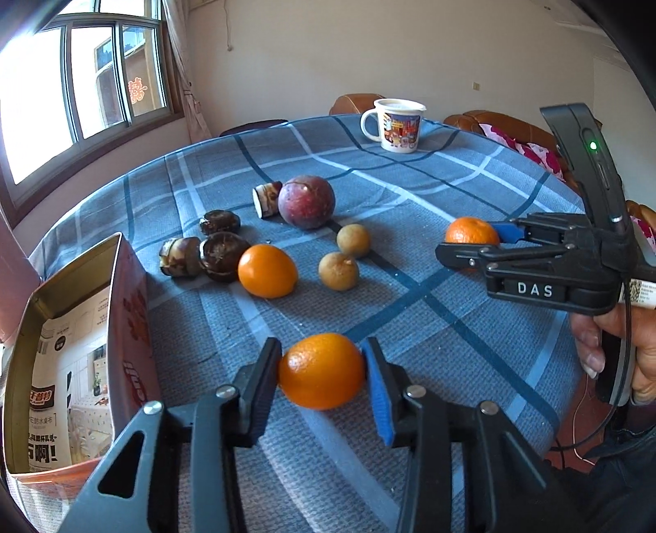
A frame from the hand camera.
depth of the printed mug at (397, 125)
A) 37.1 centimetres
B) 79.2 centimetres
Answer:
A
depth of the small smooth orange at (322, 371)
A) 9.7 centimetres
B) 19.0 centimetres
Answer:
A
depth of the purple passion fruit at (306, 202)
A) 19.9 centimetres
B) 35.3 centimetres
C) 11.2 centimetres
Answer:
A
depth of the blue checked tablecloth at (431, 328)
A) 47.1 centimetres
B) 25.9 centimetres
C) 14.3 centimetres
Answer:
C
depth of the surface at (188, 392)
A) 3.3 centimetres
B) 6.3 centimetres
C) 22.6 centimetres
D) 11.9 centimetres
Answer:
D
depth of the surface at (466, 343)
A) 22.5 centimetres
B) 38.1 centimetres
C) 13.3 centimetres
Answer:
C
